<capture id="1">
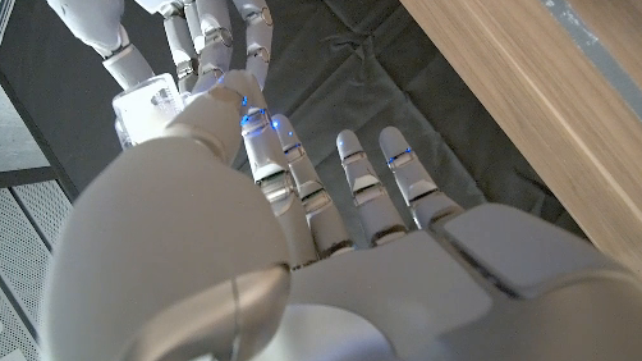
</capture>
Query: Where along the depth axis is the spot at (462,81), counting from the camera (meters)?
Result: 0.486 m
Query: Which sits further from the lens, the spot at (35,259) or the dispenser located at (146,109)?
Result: the spot at (35,259)
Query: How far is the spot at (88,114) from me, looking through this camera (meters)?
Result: 0.676 m
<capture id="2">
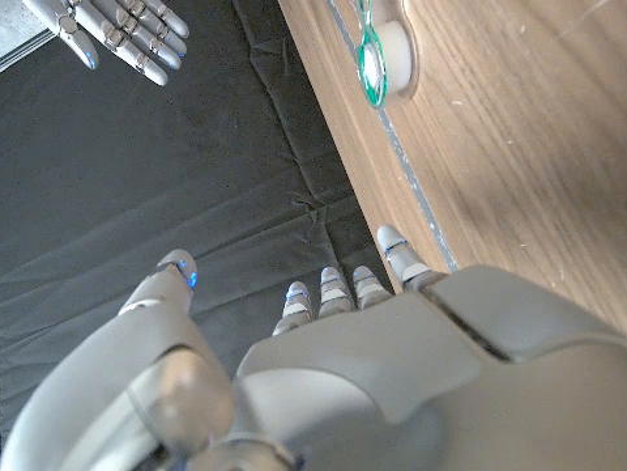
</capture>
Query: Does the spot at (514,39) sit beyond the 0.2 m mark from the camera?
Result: no
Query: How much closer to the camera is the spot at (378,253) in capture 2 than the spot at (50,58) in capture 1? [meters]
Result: 0.116 m
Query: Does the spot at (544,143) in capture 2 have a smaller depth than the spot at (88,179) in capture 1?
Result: yes
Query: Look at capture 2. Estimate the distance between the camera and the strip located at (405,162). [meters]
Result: 0.288 m
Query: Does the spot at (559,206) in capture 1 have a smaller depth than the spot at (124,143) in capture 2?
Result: yes
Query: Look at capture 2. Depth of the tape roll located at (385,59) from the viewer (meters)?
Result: 0.207 m
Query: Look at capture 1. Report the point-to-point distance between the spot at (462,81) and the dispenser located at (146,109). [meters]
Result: 0.478 m
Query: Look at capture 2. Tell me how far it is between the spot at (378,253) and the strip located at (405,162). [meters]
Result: 0.301 m
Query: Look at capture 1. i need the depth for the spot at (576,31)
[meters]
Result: 0.204 m
